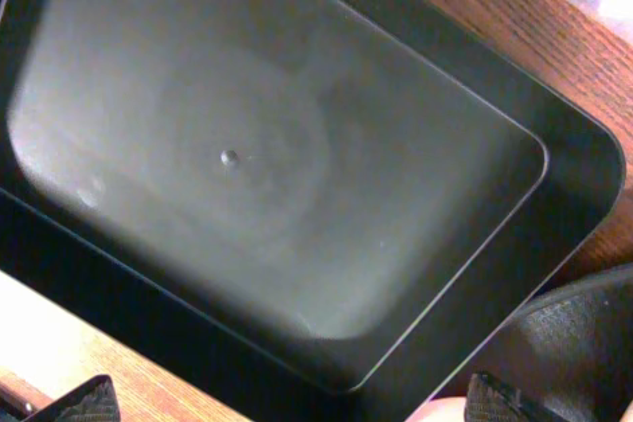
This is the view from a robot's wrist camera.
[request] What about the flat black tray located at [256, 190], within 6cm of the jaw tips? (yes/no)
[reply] No.
